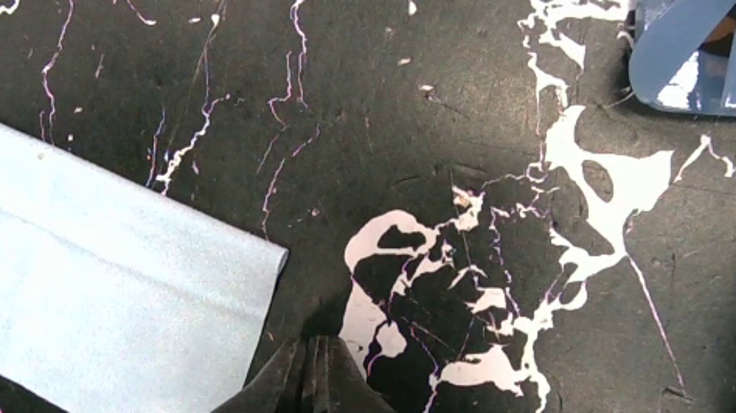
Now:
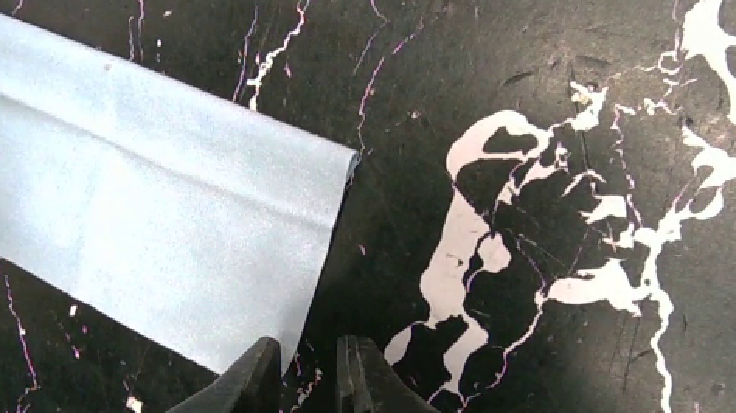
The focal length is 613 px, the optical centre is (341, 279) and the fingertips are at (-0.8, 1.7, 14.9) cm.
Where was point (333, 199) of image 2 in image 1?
[264, 293]
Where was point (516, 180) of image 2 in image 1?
[408, 274]
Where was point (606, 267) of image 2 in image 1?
[490, 352]
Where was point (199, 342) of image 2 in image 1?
out of view
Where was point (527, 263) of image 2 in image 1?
[420, 348]
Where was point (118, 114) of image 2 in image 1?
[51, 202]
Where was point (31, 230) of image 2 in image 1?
out of view
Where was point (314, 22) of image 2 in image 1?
[219, 124]
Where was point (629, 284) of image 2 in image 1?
[511, 368]
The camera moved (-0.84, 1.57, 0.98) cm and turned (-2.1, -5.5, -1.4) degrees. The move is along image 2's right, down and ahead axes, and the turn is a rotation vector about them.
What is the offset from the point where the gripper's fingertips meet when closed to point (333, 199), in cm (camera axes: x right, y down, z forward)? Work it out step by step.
Match in image 1: (264, 293)
Lens distortion: small
Corrected for the turn = (264, 293) rotated by (2.1, 5.5, 1.4) degrees = (323, 269)
Parallax in y = 269 − 199 = 70 px
Pixels from centre = 269 − 279 = -10 px
Depth = (focal length × move down − pixels from centre × move ahead) / parallax = (613 × 1.57 − (-10) × 0.98) / 70 = (962.41 − (-9.8)) / 70 = 972.21 / 70 = 13.9 cm
Right of the camera = (x − centre x) × depth / focal length = (333 − 341) × 13.9 / 613 = -0.2 cm
Down from the camera = (y − centre y) × depth / focal length = (199 − 279) × 13.9 / 613 = -1.8 cm
Offset = (right, down, depth) − fingertips = (-0.2, -1.8, 13.9) − (-0.8, 1.7, 14.9) = (0.6, -3.5, -1.0) cm
Between the fingers? no
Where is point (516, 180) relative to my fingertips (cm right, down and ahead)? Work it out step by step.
Match in image 1: (408, 274)
Lens distortion: small
Corrected for the turn = (408, 274) rotated by (2.1, 5.5, 1.4) degrees = (469, 254)
Parallax in y = 254 − 180 = 74 px
Pixels from centre = 254 − 279 = -25 px
Depth = (focal length × move down − pixels from centre × move ahead) / parallax = (613 × 1.57 − (-25) × 0.98) / 74 = (962.41 − (-24.5)) / 74 = 986.91 / 74 = 13.3 cm
Right of the camera = (x − centre x) × depth / focal length = (516 − 341) × 13.3 / 613 = 3.8 cm
Down from the camera = (y − centre y) × depth / focal length = (180 − 279) × 13.3 / 613 = -2.1 cm
Offset = (right, down, depth) − fingertips = (3.8, -2.1, 13.3) − (-0.8, 1.7, 14.9) = (4.6, -3.8, -1.6) cm
Between the fingers? no
